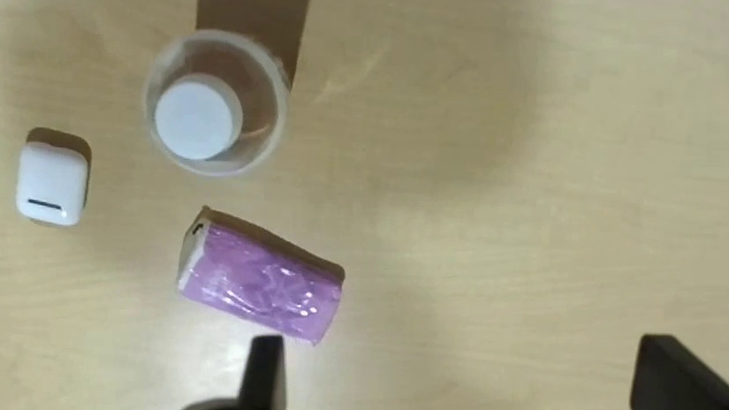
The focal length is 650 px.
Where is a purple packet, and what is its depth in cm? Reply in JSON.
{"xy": [263, 282], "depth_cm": 47.2}
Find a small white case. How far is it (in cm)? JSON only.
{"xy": [53, 183], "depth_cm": 43.8}
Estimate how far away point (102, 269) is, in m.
0.483
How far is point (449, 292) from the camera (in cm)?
50.5
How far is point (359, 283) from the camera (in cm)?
49.9
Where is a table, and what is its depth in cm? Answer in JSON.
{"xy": [525, 269], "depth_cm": 50.2}
